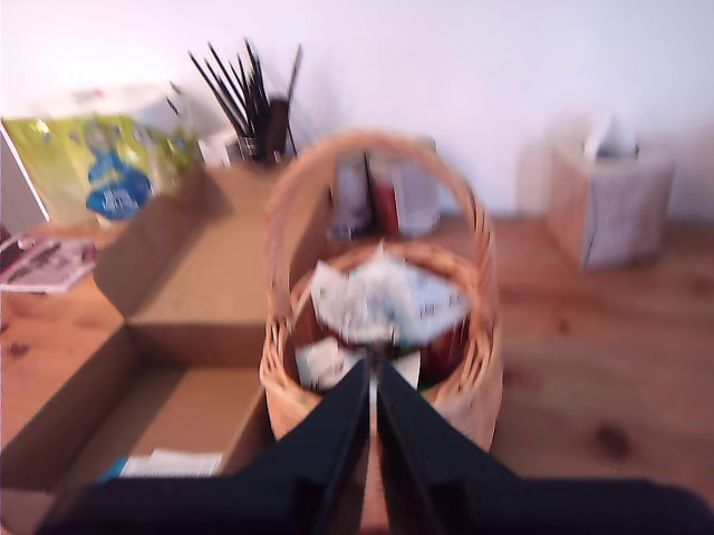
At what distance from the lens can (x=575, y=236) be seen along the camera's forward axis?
61.4cm

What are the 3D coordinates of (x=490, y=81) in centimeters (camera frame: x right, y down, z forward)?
(16.4, -24.7, 66.2)

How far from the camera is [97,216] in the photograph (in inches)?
33.27

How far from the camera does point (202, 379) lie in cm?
53.7

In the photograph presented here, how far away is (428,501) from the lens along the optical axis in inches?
2.84

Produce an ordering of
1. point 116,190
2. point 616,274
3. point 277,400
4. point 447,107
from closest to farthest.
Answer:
point 277,400
point 616,274
point 447,107
point 116,190

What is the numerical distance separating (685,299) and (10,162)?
1.072 metres

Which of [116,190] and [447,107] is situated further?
[116,190]

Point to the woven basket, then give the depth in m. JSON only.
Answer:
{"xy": [379, 336], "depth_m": 0.342}

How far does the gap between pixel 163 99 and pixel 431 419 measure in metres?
0.784

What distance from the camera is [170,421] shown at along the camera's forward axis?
49.3 cm

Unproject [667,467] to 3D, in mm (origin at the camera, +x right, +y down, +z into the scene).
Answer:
(228, 148, 381)

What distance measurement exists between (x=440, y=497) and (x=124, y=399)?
540 mm

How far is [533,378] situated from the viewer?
0.472 m

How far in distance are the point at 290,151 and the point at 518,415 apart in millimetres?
513

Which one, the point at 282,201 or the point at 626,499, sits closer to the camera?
the point at 626,499

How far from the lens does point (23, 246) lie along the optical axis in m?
0.875

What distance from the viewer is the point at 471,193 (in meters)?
0.317
